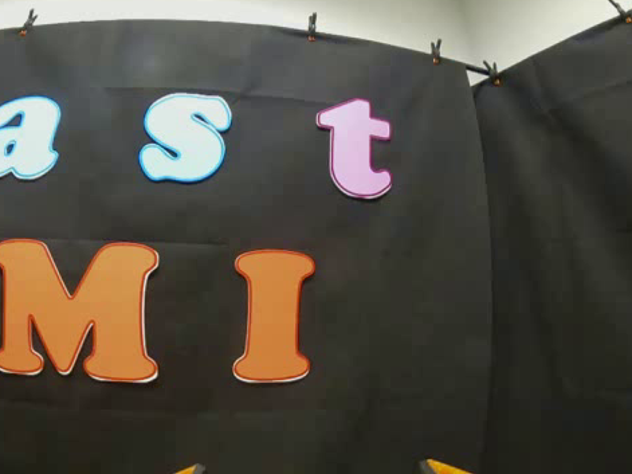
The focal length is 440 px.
- In this picture, how far from the camera is point (109,31)?
a. 1.687 meters
b. 3.297 meters
c. 0.863 meters
d. 0.442 meters
- c. 0.863 meters
- Distance from camera to point (114,320): does it exceed 1 meter?
a. No
b. Yes
- a. No
- Tell me the distance from the camera to point (407,462).
a. 0.877 meters
b. 1.548 meters
- a. 0.877 meters
